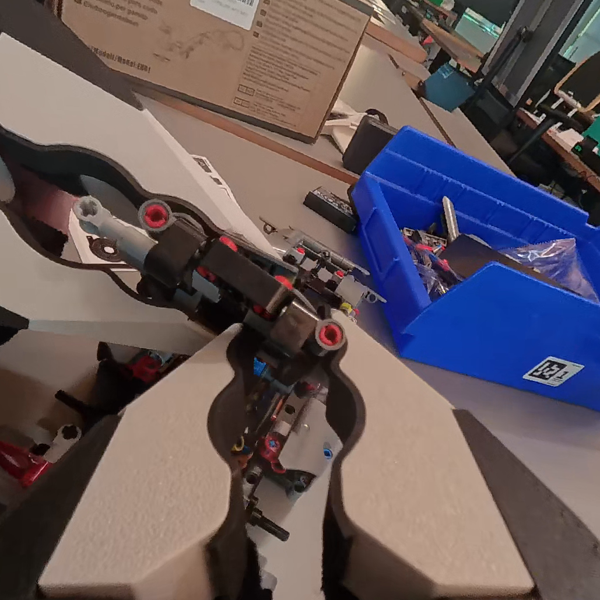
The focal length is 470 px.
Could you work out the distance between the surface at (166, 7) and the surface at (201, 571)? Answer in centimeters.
51.0 cm
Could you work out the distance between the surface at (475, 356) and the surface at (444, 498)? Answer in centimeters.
31.3 cm
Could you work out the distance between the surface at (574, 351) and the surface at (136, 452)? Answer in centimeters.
37.7 cm
